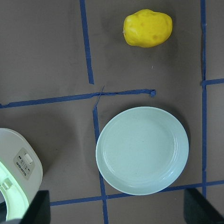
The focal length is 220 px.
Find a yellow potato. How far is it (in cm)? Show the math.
Location: (147, 28)
Edge pixels: (123, 24), (171, 33)
Size in the image = sqrt((171 - 123)^2 + (33 - 24)^2) = 49 px
Physical size: about 9.0 cm
Distance = focal length * physical size / size in the image = 220 * 9.0 / 49 = 40.4 cm
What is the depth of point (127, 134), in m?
0.47
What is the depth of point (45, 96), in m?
0.46
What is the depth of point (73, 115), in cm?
46.8
